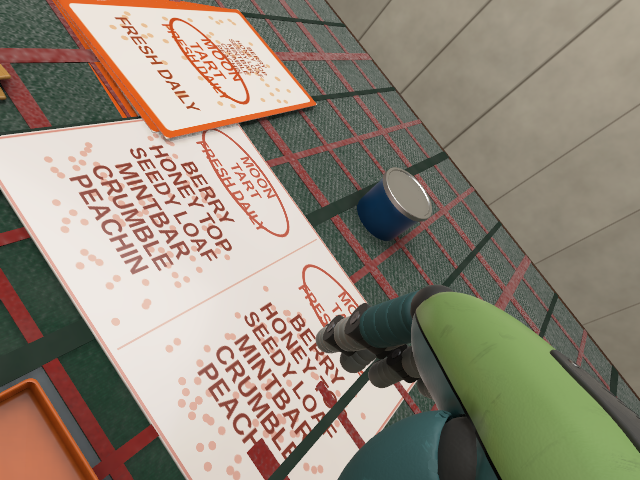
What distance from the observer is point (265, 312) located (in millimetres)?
518

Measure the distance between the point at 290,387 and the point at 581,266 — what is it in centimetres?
156.4

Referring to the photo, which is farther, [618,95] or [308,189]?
[618,95]

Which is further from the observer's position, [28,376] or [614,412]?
[28,376]

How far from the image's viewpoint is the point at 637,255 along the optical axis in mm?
1538

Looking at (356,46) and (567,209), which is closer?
(356,46)

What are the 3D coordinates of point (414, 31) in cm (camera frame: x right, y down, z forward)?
(37.9, -83.7, 172.9)

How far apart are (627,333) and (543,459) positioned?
6.422 ft

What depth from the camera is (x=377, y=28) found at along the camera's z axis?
181.1cm

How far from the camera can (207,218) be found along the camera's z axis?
1.766ft

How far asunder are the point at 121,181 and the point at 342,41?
792 millimetres

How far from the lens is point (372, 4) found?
1791 mm

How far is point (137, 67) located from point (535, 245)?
5.282 ft

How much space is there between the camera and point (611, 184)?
1514 millimetres

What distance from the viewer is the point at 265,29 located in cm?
88.5

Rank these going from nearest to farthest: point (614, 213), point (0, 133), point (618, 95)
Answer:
point (0, 133) → point (618, 95) → point (614, 213)

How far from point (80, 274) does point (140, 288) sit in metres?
0.06

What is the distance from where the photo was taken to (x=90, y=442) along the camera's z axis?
352 millimetres

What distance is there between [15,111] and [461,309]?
1.735 ft

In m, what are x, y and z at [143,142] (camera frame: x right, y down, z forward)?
(-0.221, -0.122, 0.539)

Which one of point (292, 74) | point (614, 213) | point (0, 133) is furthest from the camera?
point (614, 213)

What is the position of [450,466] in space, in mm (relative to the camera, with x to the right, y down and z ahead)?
(26, 45, 85)

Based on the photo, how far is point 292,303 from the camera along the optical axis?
0.55 metres
